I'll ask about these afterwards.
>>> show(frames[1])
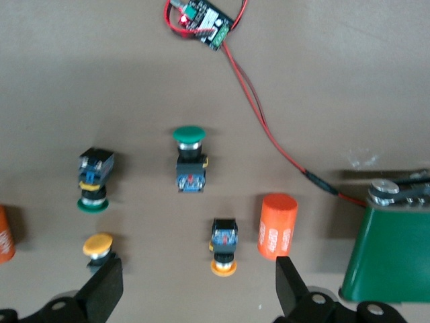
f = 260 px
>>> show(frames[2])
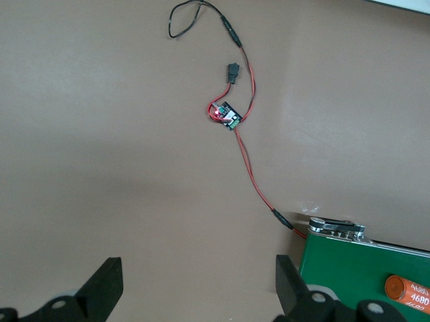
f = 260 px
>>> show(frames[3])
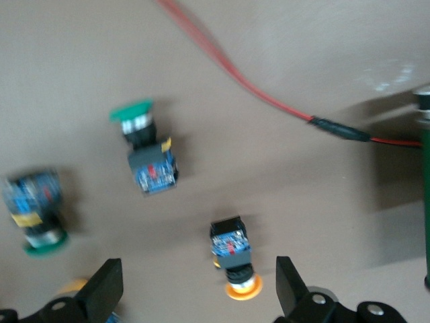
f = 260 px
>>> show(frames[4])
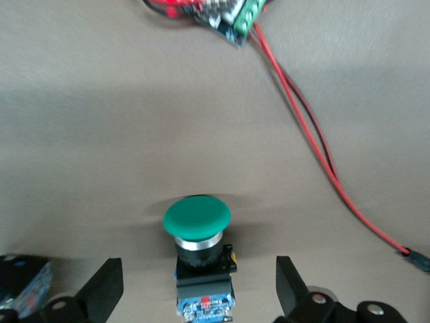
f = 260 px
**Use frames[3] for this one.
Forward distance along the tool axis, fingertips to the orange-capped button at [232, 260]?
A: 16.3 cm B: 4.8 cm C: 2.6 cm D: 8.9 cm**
D

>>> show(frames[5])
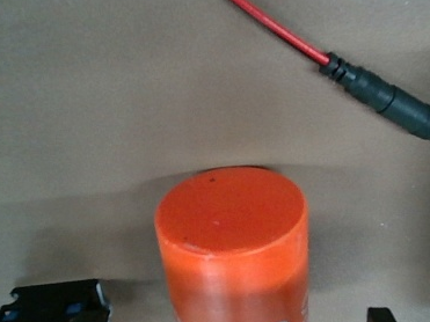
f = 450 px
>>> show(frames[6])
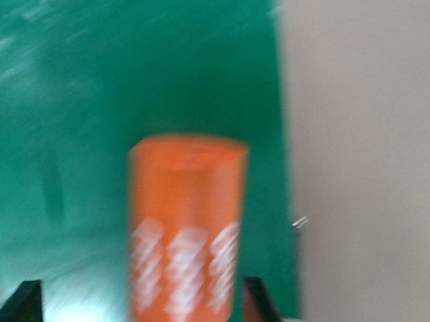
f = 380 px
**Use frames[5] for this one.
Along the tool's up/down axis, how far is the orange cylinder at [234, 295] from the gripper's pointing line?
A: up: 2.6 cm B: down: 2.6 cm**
A

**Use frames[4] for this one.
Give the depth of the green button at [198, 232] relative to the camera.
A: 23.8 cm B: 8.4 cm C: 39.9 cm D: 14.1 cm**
D

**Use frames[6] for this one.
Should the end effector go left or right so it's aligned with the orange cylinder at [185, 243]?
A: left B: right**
B

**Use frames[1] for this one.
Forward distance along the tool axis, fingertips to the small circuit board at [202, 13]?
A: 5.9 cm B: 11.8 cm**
B

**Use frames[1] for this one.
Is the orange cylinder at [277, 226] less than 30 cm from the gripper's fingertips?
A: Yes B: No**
A

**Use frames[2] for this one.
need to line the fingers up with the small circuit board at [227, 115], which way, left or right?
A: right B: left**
A

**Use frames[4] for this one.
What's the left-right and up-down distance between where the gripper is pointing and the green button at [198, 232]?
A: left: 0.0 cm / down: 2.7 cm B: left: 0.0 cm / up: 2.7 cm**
B

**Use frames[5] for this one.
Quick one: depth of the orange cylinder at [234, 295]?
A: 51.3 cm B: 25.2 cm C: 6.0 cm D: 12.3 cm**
D

